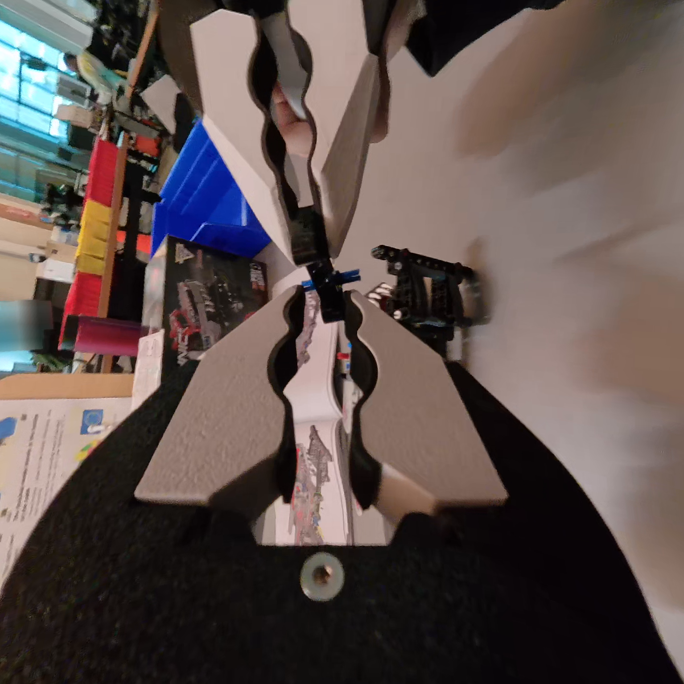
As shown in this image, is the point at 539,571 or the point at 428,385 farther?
the point at 428,385

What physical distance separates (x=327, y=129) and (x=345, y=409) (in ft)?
0.656

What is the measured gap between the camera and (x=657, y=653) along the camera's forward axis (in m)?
0.050

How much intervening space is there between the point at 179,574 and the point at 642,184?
0.270 m

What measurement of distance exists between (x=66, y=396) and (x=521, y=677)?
0.551m

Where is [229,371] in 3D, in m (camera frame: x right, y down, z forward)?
(-0.029, 0.007, 0.092)

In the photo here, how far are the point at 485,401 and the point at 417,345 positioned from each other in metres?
0.025

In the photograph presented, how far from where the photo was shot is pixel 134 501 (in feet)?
0.205

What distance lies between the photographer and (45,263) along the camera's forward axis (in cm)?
189.6

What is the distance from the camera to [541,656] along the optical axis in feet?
0.150

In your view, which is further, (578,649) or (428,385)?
(428,385)

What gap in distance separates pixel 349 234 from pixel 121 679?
15.02 inches

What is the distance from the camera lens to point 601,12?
0.228 meters

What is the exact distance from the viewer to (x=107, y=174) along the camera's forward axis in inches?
71.74

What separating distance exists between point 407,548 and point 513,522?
20 mm

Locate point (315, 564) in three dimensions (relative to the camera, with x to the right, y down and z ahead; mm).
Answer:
(-4, 32, 53)

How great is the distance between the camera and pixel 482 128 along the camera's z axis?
0.281 m

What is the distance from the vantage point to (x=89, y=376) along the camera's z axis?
0.459 m

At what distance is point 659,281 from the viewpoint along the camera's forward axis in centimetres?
19.4

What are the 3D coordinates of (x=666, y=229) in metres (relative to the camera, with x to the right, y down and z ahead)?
(0.168, -0.059, 0.194)
